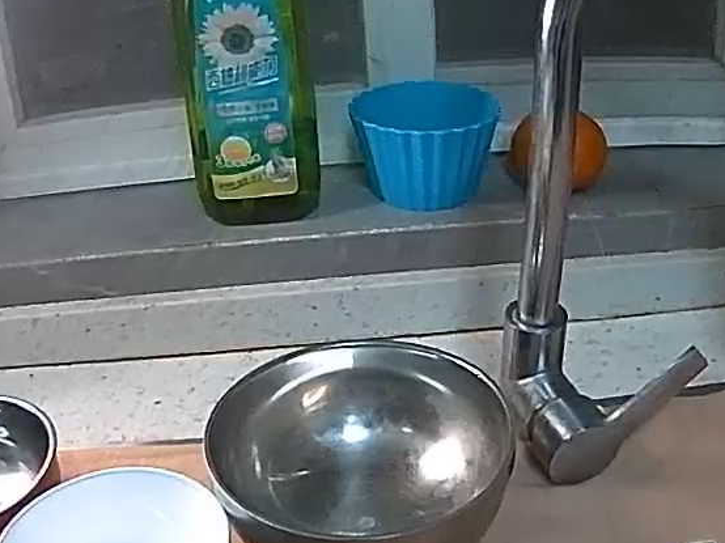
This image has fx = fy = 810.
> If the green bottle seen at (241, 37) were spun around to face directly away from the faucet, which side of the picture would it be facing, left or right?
left
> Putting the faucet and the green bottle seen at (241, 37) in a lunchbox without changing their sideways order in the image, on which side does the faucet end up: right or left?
right
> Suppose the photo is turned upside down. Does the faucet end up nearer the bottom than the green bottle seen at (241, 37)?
no
